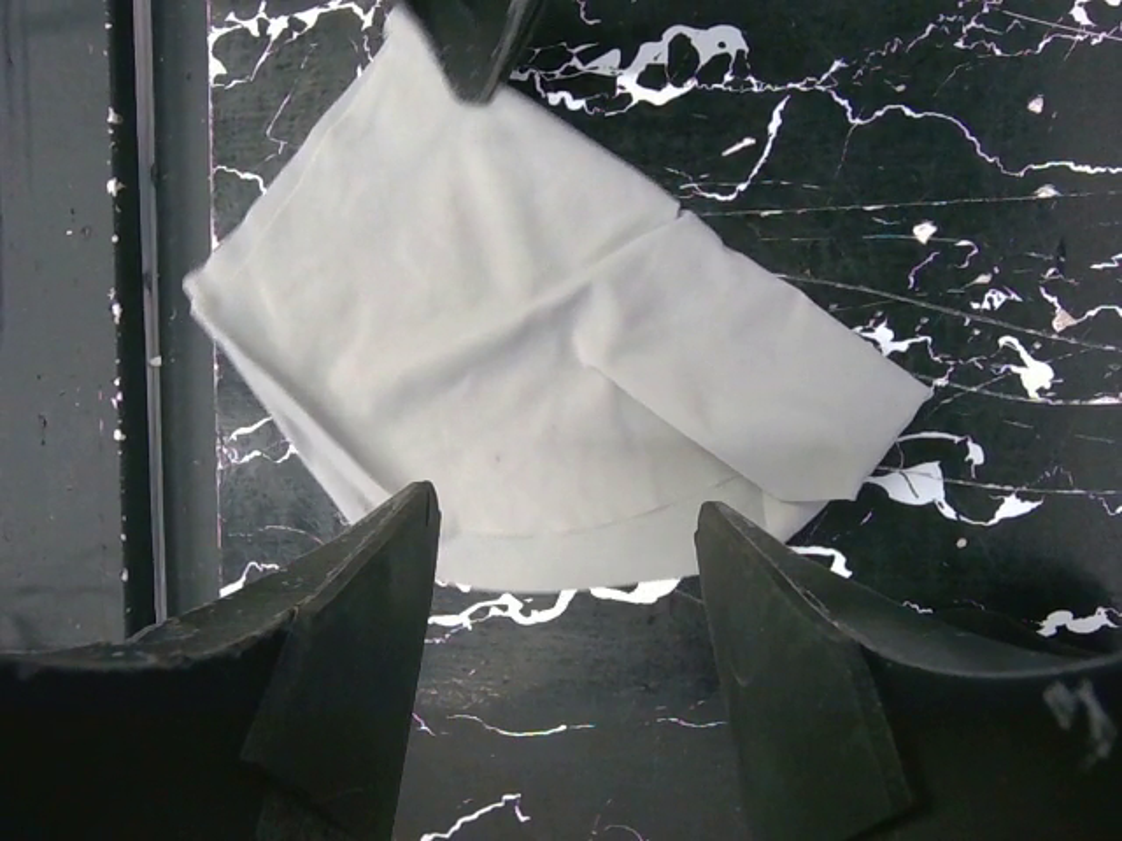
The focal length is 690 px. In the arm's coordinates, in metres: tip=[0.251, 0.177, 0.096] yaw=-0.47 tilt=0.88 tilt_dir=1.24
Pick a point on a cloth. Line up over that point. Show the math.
Cloth: at (461, 302)
Spot straight below the gripper: (607, 483)
Gap right in the image ≈ -0.051 m
Gap up in the image ≈ 0.064 m
Image right, in the arm's axes = (cos(yaw), sin(yaw)) = (cos(-0.47), sin(-0.47)) = (0.892, -0.453)
Image up, in the arm's axes = (-sin(yaw), cos(yaw)) = (0.453, 0.892)
Move = gap right × image right + gap up × image up = -0.051 × (0.892, -0.453) + 0.064 × (0.453, 0.892) = (-0.016, 0.080) m
New position = tip + move = (0.251, 0.177) + (-0.016, 0.080) = (0.235, 0.257) m
Distance to move = √((-0.016)² + 0.080²) = 0.082 m
Lined up before the move (within 0.02 m)? 0.082 ≥ 0.02, so no
